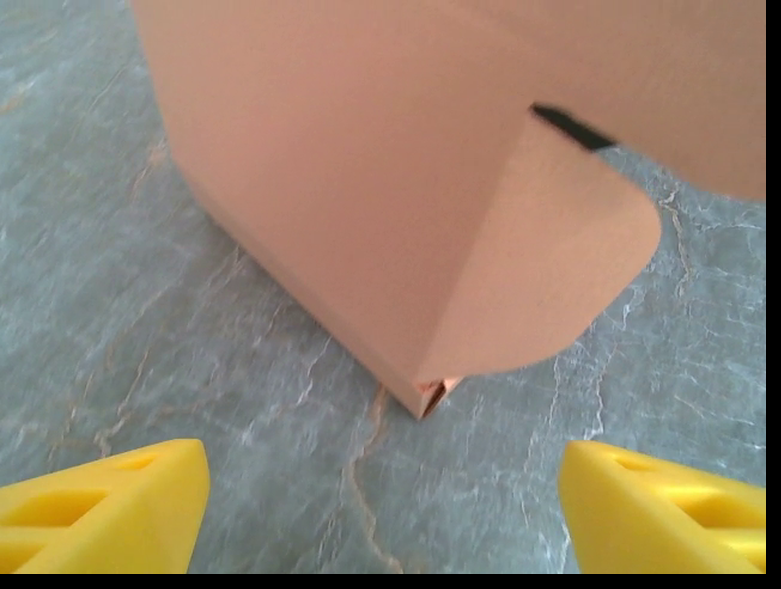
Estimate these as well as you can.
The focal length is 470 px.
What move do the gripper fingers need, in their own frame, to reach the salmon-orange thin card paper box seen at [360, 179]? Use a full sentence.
The hand-frame displacement from the fingertips to the salmon-orange thin card paper box seen at [360, 179] is 0.6 cm to the left, 4.6 cm up and 4.3 cm forward.
